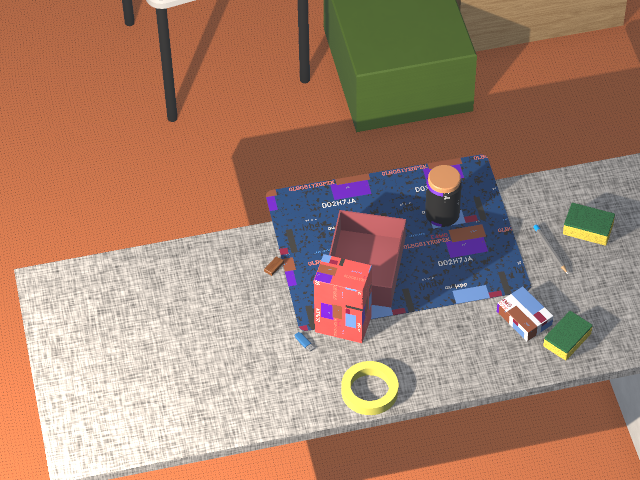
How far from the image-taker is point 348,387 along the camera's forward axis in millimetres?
4019

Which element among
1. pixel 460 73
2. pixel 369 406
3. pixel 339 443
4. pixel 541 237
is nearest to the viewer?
pixel 369 406

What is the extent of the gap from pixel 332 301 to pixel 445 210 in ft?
1.182

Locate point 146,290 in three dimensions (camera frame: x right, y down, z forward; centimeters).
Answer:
(-35.1, 10.2, 419.8)

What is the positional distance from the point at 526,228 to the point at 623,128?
134.1cm

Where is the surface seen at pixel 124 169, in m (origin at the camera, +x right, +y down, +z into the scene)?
(-0.515, -0.186, 5.473)

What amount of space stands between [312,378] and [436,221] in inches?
17.74

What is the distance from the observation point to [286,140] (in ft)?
18.136

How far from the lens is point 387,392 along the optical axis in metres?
4.010

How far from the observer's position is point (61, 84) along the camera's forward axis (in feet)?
18.573

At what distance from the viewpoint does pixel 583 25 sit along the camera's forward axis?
5.727 meters

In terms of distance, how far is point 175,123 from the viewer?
557.0cm

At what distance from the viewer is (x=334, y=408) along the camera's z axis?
4018 mm

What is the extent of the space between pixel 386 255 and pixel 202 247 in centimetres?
37.8

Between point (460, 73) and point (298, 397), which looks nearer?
point (298, 397)

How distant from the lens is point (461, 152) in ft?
18.027

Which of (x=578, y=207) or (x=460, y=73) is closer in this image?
(x=578, y=207)
